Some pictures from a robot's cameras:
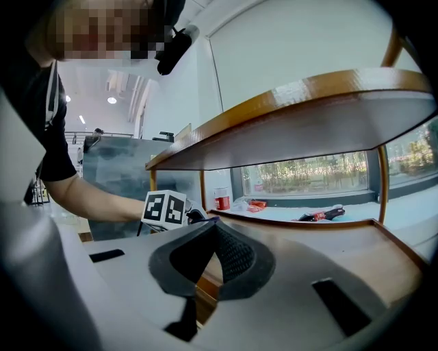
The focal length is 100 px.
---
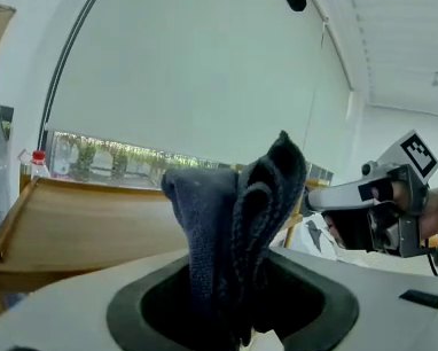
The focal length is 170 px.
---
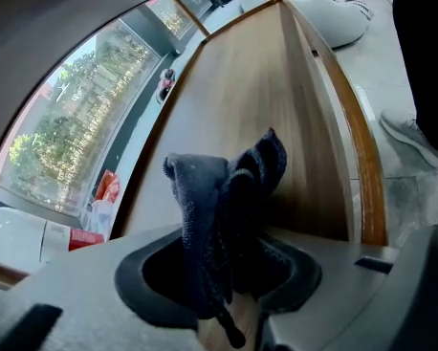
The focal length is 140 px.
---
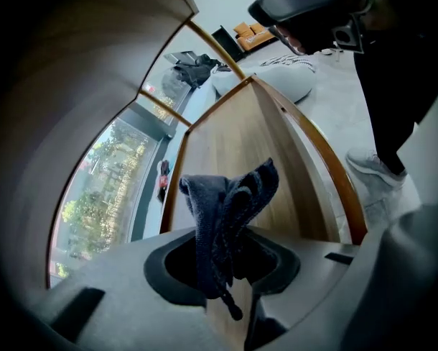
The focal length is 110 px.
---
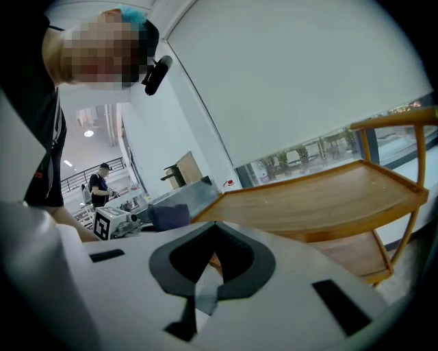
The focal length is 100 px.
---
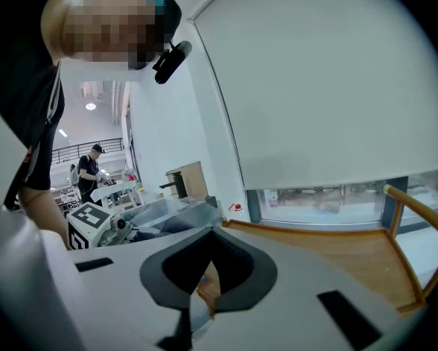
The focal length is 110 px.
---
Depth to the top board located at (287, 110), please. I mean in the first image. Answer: 6.4 centimeters
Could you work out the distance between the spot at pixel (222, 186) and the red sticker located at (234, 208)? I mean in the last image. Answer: 15.4 centimeters
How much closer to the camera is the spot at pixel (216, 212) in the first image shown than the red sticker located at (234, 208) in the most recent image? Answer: 11.3 centimeters
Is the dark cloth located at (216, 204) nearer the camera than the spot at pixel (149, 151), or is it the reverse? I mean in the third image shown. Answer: The dark cloth located at (216, 204)
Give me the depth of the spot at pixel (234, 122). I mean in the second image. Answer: 92.4 centimeters
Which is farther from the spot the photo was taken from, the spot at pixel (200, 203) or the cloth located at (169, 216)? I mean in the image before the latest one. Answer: The spot at pixel (200, 203)
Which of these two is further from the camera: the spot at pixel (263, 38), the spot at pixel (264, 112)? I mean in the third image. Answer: The spot at pixel (263, 38)
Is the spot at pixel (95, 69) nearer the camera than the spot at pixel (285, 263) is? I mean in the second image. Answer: No
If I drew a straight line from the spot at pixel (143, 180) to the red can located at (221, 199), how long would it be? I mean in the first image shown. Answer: 39.9 centimeters
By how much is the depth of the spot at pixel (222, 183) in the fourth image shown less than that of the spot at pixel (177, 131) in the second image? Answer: 63.3 centimeters
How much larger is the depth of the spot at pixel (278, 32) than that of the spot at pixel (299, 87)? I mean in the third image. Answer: 4.4 centimeters
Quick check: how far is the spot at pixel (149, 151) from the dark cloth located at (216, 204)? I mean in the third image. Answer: 23.2 centimeters
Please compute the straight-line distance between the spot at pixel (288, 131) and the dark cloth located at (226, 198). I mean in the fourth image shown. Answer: 13.9 centimeters
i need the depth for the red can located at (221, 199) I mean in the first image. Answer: 56.7 centimeters
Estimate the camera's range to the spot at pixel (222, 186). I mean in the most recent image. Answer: 62.5 centimeters
